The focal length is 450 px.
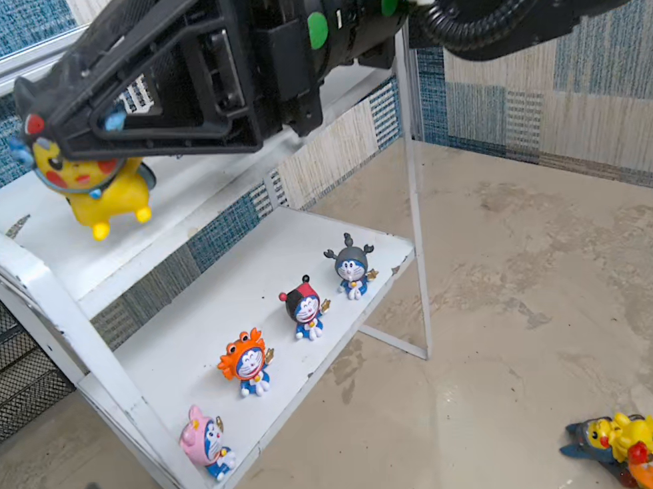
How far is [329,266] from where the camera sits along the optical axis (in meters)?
0.454

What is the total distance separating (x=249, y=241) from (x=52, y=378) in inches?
14.50

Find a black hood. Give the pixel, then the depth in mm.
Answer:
[100,196], 203 mm

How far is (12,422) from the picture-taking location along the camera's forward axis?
601 mm

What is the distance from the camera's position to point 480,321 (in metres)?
0.569

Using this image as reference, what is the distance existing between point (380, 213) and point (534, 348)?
0.365 metres

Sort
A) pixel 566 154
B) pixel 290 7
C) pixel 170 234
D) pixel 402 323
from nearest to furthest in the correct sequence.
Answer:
pixel 290 7 → pixel 170 234 → pixel 402 323 → pixel 566 154

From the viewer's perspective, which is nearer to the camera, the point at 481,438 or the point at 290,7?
the point at 290,7

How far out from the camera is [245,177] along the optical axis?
260 millimetres

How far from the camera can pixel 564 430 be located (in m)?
0.441

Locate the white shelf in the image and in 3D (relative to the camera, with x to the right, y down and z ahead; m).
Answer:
(53,299), at (-0.115, 0.022, 0.185)

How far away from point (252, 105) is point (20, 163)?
0.506m

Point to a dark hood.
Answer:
(586, 434)

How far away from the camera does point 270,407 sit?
0.341m

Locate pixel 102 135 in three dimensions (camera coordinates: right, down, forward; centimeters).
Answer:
(-8.6, -3.9, 17.2)

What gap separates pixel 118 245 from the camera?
226 millimetres

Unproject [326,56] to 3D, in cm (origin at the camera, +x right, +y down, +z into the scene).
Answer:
(0.0, -8.8, 23.2)

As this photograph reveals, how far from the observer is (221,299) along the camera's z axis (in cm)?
45.4

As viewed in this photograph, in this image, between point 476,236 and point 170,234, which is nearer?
point 170,234

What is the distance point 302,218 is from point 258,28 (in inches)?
13.66
